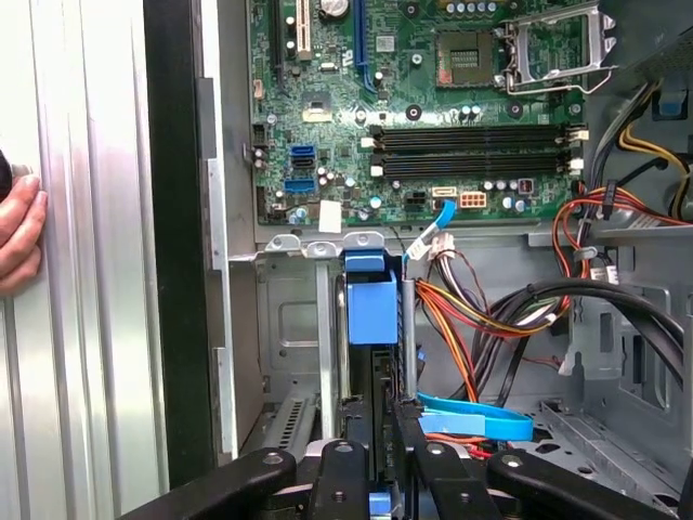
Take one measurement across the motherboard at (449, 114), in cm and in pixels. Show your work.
Real span ≈ 24.6 cm
Endpoints: (251, 114), (582, 114)
Span in the image = 582 - 251 = 331 px
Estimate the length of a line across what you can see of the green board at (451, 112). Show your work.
Real span ≈ 24.3 cm
Endpoints: (252, 112), (579, 112)
Span in the image = 579 - 252 = 327 px
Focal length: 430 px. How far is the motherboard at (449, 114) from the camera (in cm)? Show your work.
Depth = focal length · real span / span in the image = 430 · 24.6 / 331 = 32.0 cm
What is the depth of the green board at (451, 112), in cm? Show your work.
Depth = focal length · real span / span in the image = 430 · 24.3 / 327 = 32.0 cm
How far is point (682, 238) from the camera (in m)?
0.22
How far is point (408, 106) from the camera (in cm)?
31.8
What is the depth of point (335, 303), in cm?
19.6
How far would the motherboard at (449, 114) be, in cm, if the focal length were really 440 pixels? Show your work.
Depth = focal length · real span / span in the image = 440 · 24.6 / 331 = 32.7 cm
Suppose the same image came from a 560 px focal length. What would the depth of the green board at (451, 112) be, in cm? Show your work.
Depth = focal length · real span / span in the image = 560 · 24.3 / 327 = 41.6 cm
